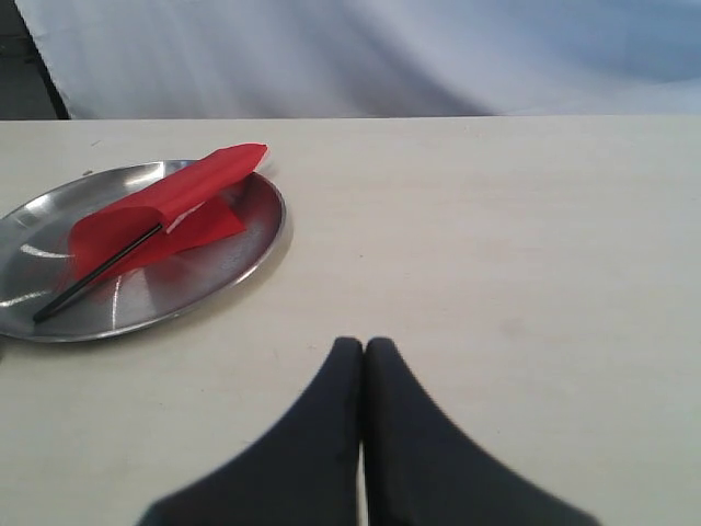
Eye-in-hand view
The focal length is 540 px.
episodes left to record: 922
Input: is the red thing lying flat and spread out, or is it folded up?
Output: folded up
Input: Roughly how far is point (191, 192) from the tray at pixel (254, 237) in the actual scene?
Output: 70 mm.
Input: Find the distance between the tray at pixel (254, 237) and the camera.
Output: 479 mm.
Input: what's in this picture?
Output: a round metal tray on a pale tabletop holding a folded red cloth or napkin and a thin dark stick-like thing, with dark gripper fingers in front.
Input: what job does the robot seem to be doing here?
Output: maybe setting or clearing a table, hard to be sure
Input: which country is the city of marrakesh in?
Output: morocco
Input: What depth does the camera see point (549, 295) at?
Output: 399 mm.
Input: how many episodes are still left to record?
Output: 922 episodes
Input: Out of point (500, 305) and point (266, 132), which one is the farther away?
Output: Point (266, 132).
